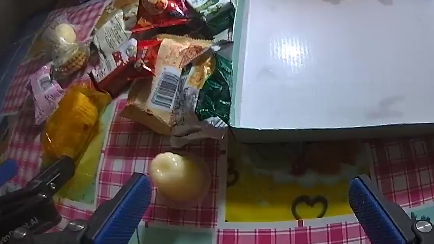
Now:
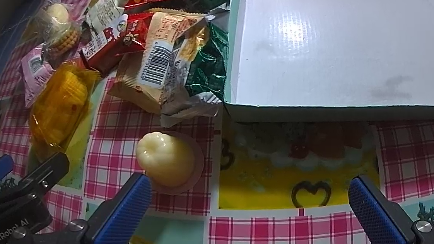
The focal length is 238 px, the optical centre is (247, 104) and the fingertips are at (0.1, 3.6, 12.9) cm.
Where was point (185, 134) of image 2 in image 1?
[194, 154]
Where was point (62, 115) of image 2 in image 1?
[74, 133]
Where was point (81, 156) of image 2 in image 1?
[93, 173]
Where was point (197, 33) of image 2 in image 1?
[204, 61]
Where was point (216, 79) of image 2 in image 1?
[222, 105]
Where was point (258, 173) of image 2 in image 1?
[262, 189]
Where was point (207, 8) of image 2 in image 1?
[210, 33]
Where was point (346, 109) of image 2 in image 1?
[341, 130]
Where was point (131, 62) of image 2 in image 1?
[141, 86]
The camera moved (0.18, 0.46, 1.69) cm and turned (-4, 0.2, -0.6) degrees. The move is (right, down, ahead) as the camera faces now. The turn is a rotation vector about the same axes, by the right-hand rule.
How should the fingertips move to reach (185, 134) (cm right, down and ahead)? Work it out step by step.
In image 1: (194, 154)
Lens distortion: small
Corrected for the turn = (194, 154) rotated by (4, -0.2, 0.6) degrees = (193, 136)
Disparity in x = 193 - 185 = 8 px, too small to triangulate
Estimated depth ~ 17.8 cm
Right of the camera ~ -4.8 cm
Down from the camera ~ 2.3 cm
Offset = (right, down, depth) - fingertips = (-4.8, 2.3, 17.8) - (0.1, 3.6, 12.9) = (-4.9, -1.3, 4.9) cm
If I closed now, would that point be between the fingertips? no
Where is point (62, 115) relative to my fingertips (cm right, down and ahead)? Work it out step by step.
In image 1: (74, 133)
Lens distortion: too large to triangulate
Estimated depth ~ 17.6 cm
Right of the camera ~ -17.7 cm
Down from the camera ~ 1.0 cm
Offset = (right, down, depth) - fingertips = (-17.7, 1.0, 17.6) - (0.1, 3.6, 12.9) = (-17.8, -2.6, 4.7) cm
If I closed now, would that point be between the fingertips? no
